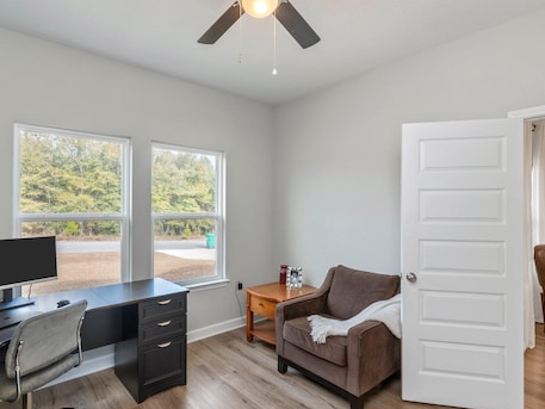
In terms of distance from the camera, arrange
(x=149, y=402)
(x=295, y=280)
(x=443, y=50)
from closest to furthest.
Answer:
(x=149, y=402)
(x=443, y=50)
(x=295, y=280)

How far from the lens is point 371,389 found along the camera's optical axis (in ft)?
7.56

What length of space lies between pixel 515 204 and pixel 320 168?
188 cm

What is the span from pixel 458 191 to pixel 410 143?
0.48 metres

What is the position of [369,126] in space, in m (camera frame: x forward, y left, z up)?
(3.29, -0.97, 0.79)

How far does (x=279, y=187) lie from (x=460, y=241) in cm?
227

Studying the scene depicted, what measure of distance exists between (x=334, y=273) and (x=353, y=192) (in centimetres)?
89

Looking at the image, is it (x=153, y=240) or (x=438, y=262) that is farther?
(x=153, y=240)

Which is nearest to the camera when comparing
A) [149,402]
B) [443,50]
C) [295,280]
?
[149,402]

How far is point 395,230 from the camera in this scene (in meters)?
3.08

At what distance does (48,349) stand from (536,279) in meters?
5.23

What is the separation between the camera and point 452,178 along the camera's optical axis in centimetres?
239

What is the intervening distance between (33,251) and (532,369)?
167 inches

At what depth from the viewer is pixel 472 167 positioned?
2366mm

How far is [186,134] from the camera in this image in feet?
11.1

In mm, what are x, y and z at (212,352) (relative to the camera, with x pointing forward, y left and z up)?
(3104, 621, -1512)

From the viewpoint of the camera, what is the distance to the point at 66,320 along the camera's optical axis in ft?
5.73

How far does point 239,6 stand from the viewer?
1698 mm

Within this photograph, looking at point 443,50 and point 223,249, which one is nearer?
point 443,50

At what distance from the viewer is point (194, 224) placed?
11.6ft

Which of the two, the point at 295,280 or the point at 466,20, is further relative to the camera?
the point at 295,280

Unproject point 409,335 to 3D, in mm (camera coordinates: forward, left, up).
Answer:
(2419, -1024, -994)

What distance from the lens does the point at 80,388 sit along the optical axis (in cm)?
239
